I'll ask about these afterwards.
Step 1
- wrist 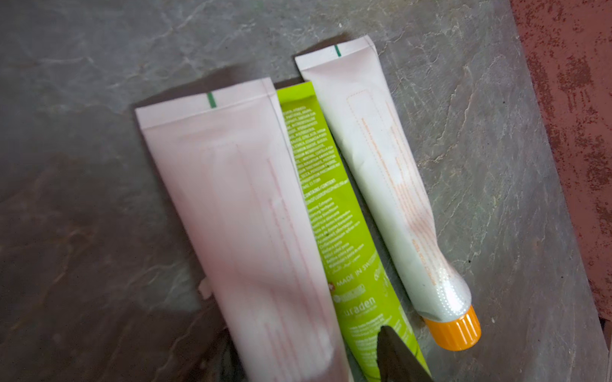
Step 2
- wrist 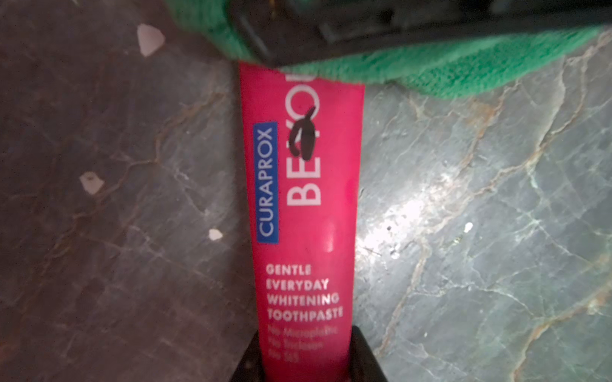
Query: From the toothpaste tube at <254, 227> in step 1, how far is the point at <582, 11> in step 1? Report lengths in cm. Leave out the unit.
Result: 49.3
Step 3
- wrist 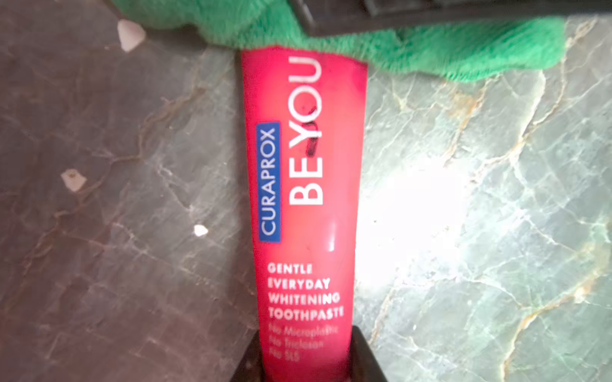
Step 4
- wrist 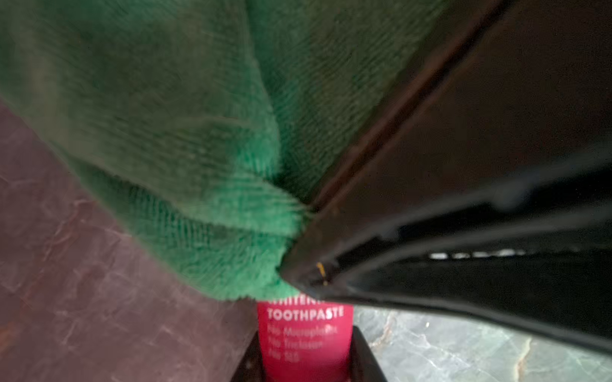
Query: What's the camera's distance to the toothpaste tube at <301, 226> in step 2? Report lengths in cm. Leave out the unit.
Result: 7.0
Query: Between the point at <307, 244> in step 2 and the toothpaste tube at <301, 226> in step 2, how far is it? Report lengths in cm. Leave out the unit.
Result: 0.5
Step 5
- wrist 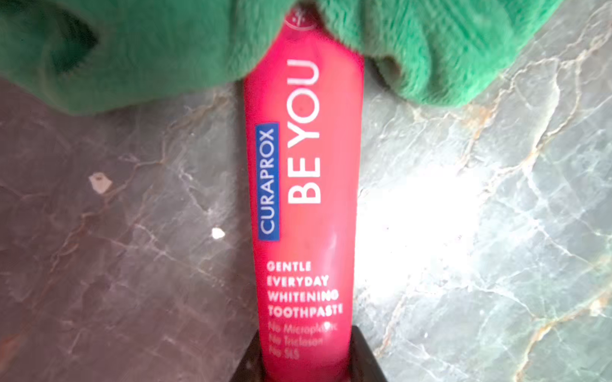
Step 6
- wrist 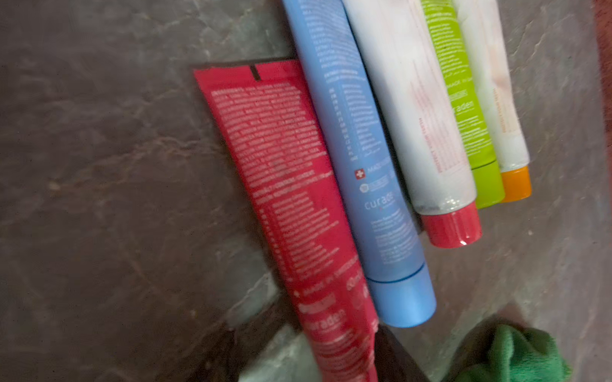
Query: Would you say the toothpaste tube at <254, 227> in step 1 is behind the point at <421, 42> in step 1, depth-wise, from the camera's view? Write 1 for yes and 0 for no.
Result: 0
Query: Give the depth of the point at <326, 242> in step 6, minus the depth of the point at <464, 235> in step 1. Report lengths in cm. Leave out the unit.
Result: -10.4
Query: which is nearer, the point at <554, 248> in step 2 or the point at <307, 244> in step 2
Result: point at <307, 244> in step 2
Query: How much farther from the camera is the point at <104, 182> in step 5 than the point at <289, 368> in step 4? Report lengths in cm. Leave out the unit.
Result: 2.0
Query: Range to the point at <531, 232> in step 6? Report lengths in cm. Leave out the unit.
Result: 23.1
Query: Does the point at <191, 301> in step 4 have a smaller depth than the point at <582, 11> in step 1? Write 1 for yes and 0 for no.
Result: 1
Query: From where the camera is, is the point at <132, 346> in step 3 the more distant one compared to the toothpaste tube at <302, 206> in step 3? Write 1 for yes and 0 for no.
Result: 1
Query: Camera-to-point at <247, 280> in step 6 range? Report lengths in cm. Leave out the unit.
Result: 10.1
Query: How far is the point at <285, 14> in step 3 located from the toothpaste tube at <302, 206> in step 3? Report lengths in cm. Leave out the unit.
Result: 4.7
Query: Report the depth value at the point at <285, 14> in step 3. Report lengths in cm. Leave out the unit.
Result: 6.6
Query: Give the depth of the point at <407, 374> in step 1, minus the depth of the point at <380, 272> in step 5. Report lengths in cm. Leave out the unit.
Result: -2.9
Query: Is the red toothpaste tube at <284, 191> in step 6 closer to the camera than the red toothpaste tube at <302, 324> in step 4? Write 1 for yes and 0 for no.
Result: 0
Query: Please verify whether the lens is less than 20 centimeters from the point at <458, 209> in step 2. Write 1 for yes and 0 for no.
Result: 1
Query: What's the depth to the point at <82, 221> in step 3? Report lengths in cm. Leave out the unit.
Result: 8.7
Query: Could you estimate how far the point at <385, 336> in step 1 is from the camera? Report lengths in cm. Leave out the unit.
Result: 8.8
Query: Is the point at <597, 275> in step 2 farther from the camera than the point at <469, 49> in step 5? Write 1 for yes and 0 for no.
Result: 1
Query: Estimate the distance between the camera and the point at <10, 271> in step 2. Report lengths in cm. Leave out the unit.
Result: 8.8
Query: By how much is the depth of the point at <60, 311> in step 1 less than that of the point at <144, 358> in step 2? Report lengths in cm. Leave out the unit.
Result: 2.1
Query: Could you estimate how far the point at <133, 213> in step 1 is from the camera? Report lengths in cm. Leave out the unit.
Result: 8.7
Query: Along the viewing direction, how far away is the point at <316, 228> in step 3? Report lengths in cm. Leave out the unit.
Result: 7.1
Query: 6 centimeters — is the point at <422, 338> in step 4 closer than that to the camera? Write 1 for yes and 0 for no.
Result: 0
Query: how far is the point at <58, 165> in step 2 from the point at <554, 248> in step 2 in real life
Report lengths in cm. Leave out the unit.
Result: 18.7
